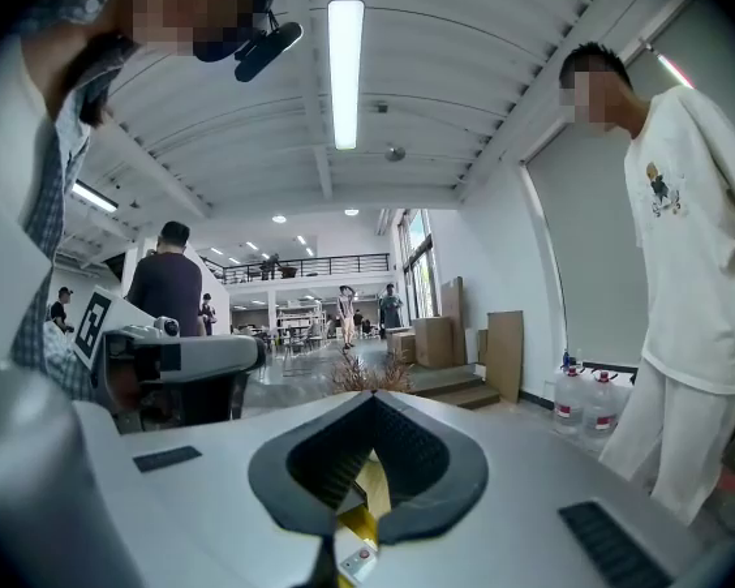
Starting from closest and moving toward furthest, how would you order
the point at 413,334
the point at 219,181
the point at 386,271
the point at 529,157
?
the point at 529,157 < the point at 219,181 < the point at 413,334 < the point at 386,271

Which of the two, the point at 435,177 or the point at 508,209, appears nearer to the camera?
the point at 508,209

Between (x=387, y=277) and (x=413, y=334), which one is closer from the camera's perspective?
(x=413, y=334)

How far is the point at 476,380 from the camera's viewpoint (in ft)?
7.002

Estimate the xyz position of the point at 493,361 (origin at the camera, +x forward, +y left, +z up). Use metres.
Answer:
(2.089, -1.536, -0.829)

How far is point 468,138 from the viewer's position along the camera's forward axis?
5.630ft

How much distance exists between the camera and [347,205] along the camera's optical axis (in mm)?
2554

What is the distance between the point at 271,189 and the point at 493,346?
3539mm

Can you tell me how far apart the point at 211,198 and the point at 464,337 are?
160.98 inches

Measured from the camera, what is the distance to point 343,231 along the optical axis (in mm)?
4642

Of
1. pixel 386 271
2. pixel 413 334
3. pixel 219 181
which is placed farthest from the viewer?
pixel 386 271

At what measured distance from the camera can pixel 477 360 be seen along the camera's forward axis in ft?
7.962

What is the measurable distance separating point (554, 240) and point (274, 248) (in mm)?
5279

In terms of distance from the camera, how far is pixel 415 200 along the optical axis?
260.0 cm

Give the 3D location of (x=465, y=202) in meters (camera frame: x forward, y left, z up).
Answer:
(2.574, -1.437, 1.352)

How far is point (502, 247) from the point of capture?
6.505 feet

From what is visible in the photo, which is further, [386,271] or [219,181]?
[386,271]

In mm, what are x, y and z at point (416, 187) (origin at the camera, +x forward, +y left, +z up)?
(2604, -694, 1545)

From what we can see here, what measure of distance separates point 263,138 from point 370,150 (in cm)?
113.4

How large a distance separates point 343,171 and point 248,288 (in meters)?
3.704

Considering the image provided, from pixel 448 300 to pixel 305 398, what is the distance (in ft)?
8.052

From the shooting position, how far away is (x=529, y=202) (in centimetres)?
154.1

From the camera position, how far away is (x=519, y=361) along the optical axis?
1700 mm
